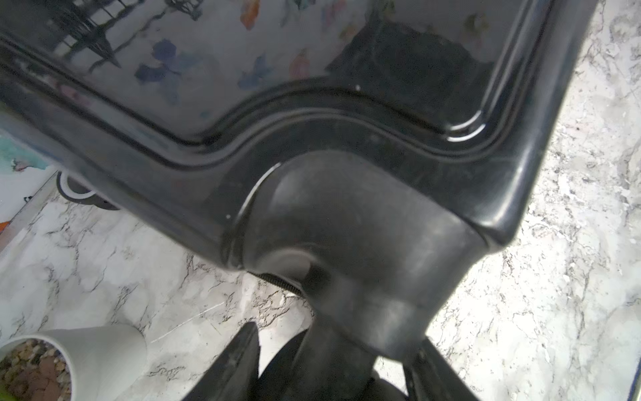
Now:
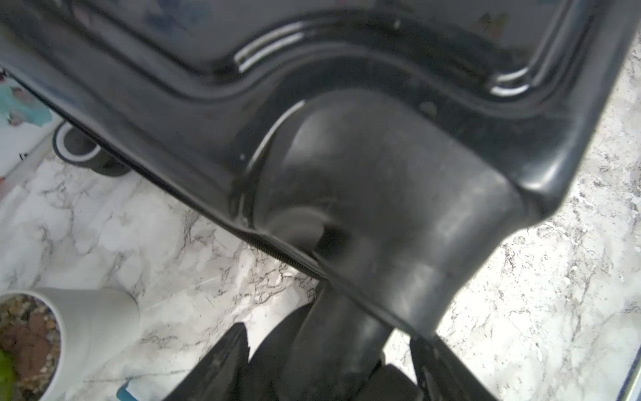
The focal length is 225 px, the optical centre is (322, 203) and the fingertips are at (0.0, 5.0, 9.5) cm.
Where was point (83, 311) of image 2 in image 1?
[91, 350]
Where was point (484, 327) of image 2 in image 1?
[489, 332]
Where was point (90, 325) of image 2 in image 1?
[99, 363]
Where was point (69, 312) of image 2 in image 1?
[77, 352]
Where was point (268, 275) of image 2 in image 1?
[272, 297]
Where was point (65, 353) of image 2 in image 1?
[76, 393]
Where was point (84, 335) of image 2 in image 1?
[94, 374]
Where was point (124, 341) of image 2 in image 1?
[132, 376]
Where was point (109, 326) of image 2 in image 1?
[116, 363]
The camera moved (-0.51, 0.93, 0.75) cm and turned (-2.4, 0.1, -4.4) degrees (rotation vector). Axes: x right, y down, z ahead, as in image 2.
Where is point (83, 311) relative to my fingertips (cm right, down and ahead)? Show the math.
Same point in image 1: (91, 350)
Lens distortion: small
Corrected for the turn = (91, 350) rotated by (2.4, -0.1, 4.4) degrees = (86, 320)
Shift in y = 320 − 311 = 9 px, too small to triangulate
Depth by eye ≈ 18.9 cm
Right of the camera ≈ -20.2 cm
Down from the camera ≈ 8.6 cm
Offset = (right, down, depth) − fingertips = (-20.2, 8.6, 18.9) − (0.0, 5.0, 9.5) = (-20.2, 3.6, 9.4) cm
Would closing now pinch that exact spot? no
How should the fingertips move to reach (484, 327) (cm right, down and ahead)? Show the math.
Same point in image 1: (489, 332)
Lens distortion: small
Corrected for the turn = (489, 332) rotated by (2.4, -0.1, 4.4) degrees = (475, 332)
Shift in x = 475 − 484 = -9 px, too small to triangulate
Depth by eye ≈ 25.9 cm
Right of the camera ≈ 18.7 cm
Down from the camera ≈ 13.4 cm
Offset = (right, down, depth) − fingertips = (18.7, 13.4, 25.9) − (0.0, 5.0, 9.5) = (18.7, 8.4, 16.4) cm
Would closing now pinch that exact spot? no
